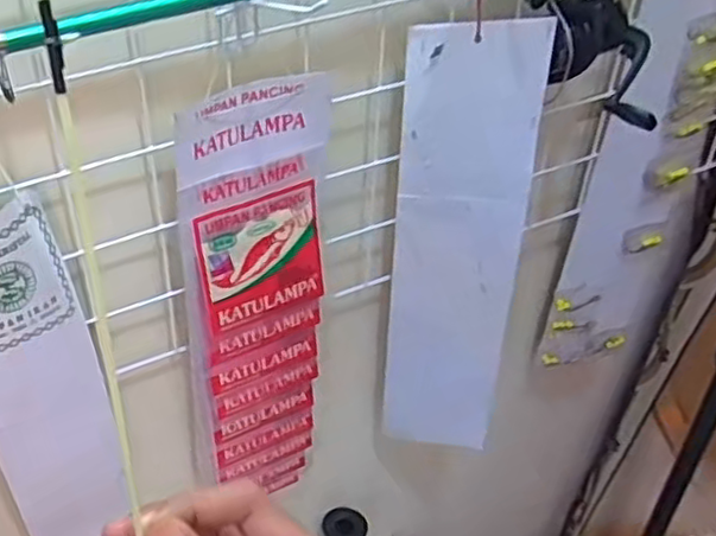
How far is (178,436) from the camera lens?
0.666 meters

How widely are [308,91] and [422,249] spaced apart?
187 millimetres

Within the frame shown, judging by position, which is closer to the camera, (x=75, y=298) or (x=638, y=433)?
(x=75, y=298)

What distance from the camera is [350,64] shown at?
586 mm

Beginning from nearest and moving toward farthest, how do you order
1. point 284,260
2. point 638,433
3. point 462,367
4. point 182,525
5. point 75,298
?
1. point 182,525
2. point 75,298
3. point 284,260
4. point 462,367
5. point 638,433

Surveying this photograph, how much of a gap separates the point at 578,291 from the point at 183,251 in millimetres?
460

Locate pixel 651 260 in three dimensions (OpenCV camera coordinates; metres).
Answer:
(0.285, -0.004, 0.853)

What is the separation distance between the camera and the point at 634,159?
754 millimetres

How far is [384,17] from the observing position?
554 millimetres

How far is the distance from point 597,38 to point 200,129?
0.298 metres

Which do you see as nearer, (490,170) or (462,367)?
(490,170)

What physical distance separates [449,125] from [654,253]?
1.156 feet

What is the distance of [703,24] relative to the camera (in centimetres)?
70.7

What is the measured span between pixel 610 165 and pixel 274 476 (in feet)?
1.373

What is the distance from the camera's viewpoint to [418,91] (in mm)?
592

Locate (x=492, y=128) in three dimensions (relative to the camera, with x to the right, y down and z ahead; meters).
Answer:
(0.092, -0.099, 0.603)

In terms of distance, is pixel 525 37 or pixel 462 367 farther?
pixel 462 367

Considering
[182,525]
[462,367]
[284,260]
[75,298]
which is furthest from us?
[462,367]

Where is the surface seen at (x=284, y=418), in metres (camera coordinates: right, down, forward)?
(-0.069, 0.136, 0.686)

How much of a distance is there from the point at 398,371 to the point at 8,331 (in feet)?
1.245

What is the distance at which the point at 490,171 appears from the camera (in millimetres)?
620

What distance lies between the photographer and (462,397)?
0.759 m

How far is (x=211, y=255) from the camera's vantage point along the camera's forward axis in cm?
54.8
